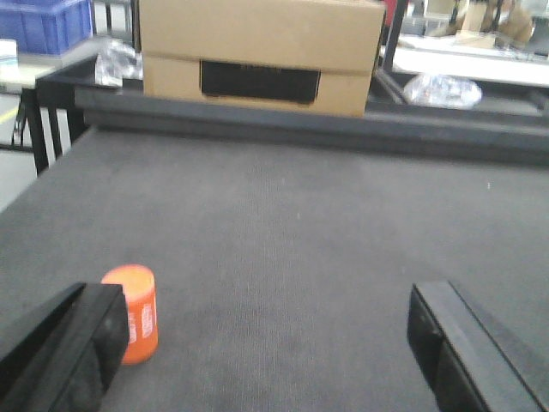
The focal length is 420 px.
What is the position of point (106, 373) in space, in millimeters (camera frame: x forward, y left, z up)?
(98, 37, -42)

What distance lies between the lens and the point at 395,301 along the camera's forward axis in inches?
20.26

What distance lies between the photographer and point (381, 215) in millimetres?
689

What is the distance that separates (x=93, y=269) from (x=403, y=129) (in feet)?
2.16

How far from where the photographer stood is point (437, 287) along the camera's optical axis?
10.6cm

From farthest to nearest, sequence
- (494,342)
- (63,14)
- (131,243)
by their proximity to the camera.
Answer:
(63,14)
(131,243)
(494,342)

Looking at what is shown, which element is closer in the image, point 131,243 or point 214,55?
point 131,243

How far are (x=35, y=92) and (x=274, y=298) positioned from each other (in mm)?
1125

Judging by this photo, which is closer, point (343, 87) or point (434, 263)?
point (434, 263)

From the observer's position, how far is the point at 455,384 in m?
0.08

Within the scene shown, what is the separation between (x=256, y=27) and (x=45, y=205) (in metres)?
0.49

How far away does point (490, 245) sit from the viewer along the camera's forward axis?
0.65 meters

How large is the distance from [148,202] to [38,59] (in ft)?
3.37

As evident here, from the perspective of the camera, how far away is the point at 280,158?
84.6 cm

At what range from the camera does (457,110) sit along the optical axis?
3.776 ft

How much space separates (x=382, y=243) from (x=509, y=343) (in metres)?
0.55

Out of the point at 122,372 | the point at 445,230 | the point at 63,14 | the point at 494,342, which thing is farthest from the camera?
the point at 63,14

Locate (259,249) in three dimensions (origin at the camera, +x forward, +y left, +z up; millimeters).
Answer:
(577, 10, -81)

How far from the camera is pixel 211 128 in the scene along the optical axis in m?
0.89

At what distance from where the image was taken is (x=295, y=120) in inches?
34.58

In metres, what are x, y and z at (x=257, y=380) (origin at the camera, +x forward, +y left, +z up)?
(0.399, 0.009, -0.177)

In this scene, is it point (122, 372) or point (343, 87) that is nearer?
point (122, 372)

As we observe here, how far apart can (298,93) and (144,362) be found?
63.2cm
